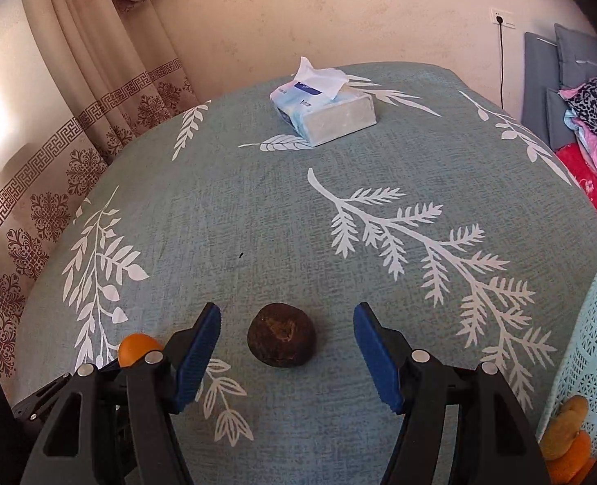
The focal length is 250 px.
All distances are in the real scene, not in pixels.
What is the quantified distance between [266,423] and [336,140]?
0.28m

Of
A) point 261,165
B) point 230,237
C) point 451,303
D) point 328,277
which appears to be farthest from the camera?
point 261,165

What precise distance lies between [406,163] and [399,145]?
0.103ft

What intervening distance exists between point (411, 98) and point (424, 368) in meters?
0.37

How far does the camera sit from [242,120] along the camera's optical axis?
0.37 m

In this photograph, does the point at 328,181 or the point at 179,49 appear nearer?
the point at 328,181

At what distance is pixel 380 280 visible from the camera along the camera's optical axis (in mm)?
161

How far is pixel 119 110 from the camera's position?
0.49 m

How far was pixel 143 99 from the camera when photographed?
1.932 ft

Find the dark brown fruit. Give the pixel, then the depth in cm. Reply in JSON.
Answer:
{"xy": [282, 340], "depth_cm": 13.4}

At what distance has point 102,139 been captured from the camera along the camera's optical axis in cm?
46.3

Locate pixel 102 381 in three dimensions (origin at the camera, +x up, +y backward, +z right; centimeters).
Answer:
(-4.8, -5.7, -6.7)

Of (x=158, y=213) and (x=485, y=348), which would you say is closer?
(x=485, y=348)

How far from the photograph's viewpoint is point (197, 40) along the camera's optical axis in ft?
2.43

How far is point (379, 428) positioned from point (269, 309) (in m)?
0.10

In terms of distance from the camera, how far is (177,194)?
0.940 ft

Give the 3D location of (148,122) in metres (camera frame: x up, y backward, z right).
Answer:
(0.395, -0.646, -0.483)

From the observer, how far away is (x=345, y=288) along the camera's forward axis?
16.5 cm
